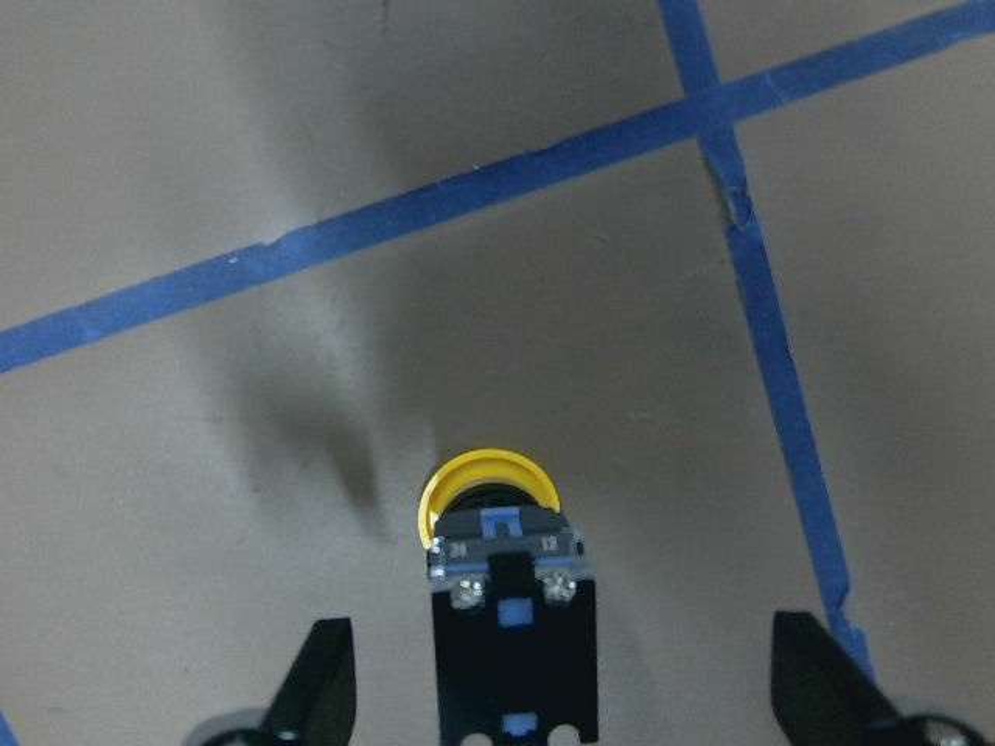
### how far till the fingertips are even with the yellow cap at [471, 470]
Around 1.5 inches.

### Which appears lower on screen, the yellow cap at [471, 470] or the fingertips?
The fingertips.

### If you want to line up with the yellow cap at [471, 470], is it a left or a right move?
Left.

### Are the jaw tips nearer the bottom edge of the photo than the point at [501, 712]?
No.

